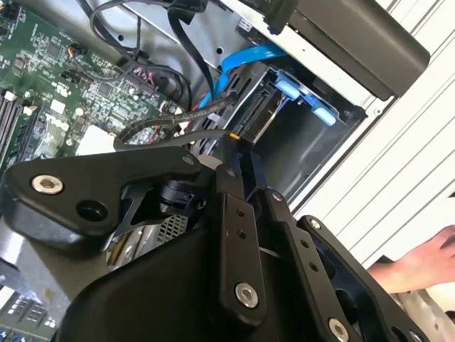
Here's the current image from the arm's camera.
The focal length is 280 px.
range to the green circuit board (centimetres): 32
